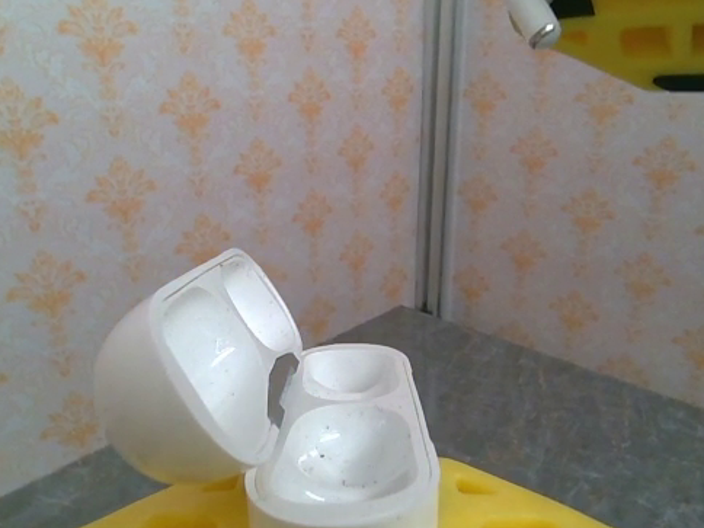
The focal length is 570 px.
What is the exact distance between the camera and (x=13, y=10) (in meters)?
0.383

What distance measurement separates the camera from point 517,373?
2.032ft

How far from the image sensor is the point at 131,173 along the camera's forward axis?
0.470 meters

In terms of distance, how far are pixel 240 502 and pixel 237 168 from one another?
1.642 feet

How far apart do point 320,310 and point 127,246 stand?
10.24 inches

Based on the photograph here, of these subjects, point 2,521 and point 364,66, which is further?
point 364,66

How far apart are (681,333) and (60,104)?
0.632 m

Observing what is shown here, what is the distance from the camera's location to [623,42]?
122 mm

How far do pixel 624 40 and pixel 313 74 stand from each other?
0.500 metres

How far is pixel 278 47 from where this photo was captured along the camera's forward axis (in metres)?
0.550

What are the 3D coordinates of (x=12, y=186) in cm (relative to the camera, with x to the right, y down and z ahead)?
(-24.4, -5.5, 40.5)

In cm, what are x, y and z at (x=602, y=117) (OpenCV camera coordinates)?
(26.7, -15.6, 61.4)

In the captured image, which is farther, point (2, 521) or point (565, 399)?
point (565, 399)

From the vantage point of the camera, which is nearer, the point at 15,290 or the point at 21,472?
the point at 15,290

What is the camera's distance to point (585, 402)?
1.861 feet

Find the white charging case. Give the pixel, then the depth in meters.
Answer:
(342, 511), 0.054 meters

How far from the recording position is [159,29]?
18.10 inches

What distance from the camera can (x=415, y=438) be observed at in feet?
0.221
